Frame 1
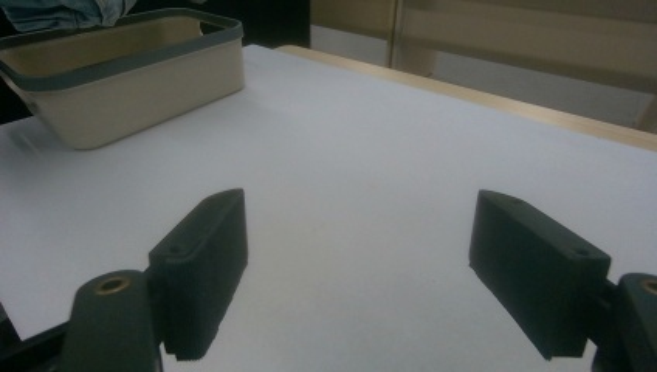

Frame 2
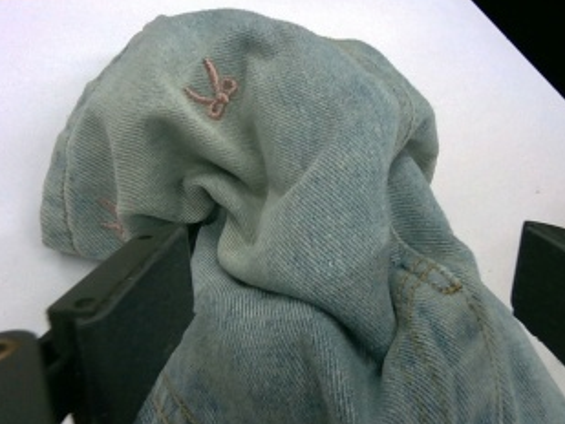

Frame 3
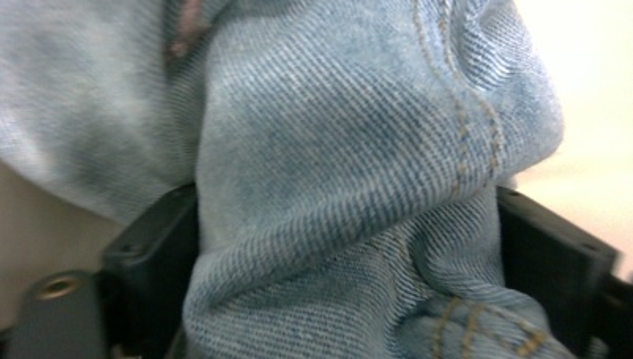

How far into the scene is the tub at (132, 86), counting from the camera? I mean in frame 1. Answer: About 37.4 centimeters
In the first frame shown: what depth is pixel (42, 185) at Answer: About 32.9 centimeters
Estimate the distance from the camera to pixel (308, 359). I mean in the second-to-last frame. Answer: About 9.4 centimeters
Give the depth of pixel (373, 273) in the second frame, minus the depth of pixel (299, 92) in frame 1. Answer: -38.3 centimeters
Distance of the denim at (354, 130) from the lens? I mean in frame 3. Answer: About 6.0 centimeters
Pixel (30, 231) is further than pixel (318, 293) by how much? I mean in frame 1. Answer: About 5.2 centimeters
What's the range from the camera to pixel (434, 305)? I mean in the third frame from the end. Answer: About 21.5 centimeters
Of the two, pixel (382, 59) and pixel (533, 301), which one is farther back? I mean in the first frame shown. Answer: Pixel (382, 59)
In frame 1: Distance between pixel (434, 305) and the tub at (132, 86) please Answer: About 37.8 centimeters
